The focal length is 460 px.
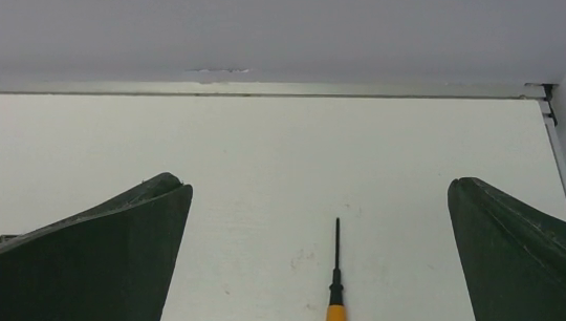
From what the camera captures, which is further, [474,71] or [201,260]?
[474,71]

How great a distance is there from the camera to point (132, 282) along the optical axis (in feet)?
0.374

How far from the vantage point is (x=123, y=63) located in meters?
0.680

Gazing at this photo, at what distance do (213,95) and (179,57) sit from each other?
2.84 inches

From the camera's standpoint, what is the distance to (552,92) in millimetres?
642

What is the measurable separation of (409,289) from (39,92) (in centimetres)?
59.5

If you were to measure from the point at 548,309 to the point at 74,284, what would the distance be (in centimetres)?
8.8

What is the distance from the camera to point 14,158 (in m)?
0.647

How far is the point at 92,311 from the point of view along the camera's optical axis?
9.6 centimetres

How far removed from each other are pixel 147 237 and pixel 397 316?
437mm

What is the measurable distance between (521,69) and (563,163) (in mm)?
144

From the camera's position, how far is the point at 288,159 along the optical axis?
1.991 ft

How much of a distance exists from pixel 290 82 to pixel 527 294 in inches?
23.68

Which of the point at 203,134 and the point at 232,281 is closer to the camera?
the point at 232,281

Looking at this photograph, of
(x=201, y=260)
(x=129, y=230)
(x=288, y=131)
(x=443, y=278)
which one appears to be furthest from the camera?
(x=288, y=131)

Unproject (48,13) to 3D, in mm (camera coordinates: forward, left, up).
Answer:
(600, 301, 191)

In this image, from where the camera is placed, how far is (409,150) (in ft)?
1.957

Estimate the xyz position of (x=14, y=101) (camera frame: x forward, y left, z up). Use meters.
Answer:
(0.698, 0.393, 0.088)

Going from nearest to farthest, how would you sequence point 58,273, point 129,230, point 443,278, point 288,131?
point 58,273, point 129,230, point 443,278, point 288,131

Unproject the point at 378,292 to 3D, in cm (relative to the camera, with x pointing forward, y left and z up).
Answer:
(51.4, -10.8, -14.7)

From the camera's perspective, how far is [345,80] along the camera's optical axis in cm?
66.4

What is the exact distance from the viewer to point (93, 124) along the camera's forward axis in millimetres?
665

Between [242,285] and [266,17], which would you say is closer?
[242,285]
